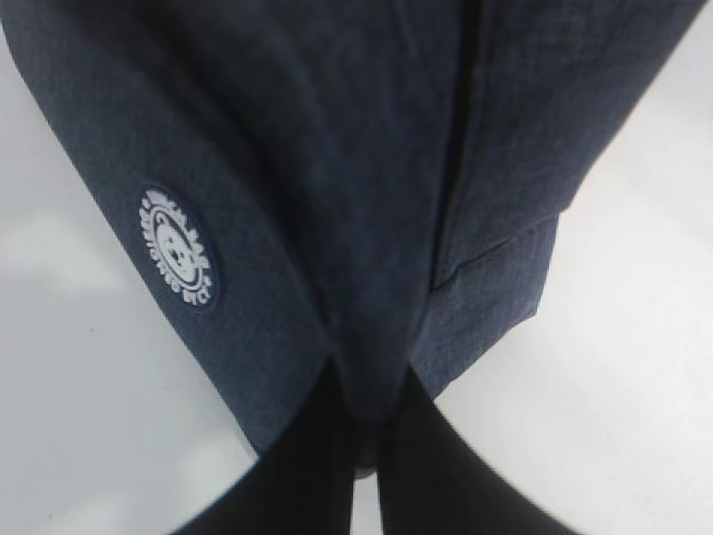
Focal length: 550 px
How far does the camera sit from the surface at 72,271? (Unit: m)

0.234 meters

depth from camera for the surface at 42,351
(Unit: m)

0.222 meters

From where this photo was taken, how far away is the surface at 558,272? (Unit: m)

0.256 meters

